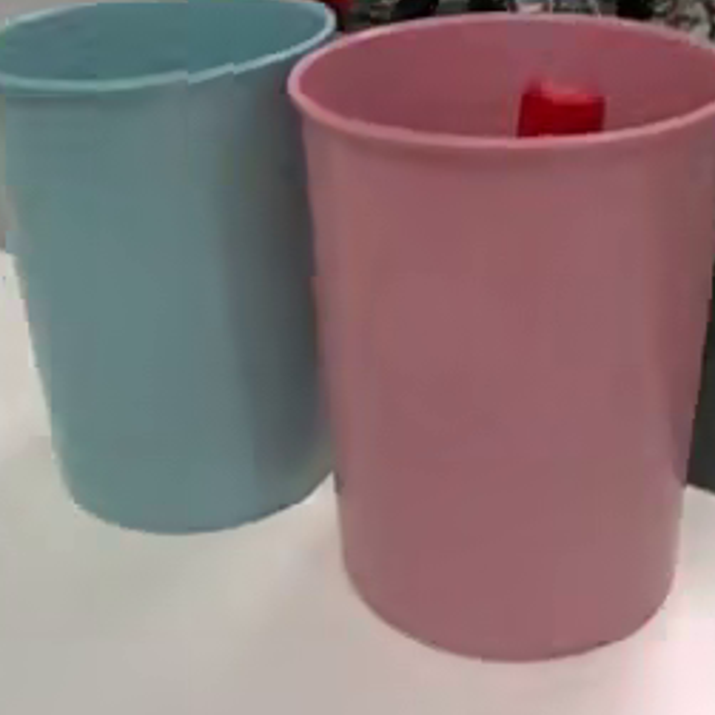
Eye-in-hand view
**What does the pink bin at 511,385 measure lengthwise? Answer in a sentence.**
The real-world length of the pink bin at 511,385 comes to approximately 265mm.

**width check, the pink bin at 511,385 vs 66mm: is it wider**
Yes.

**Checking: how far is the pink bin at 511,385 from my camera right now? Answer in a sentence.**
As far as I can tell, the pink bin at 511,385 is 383mm from the camera.

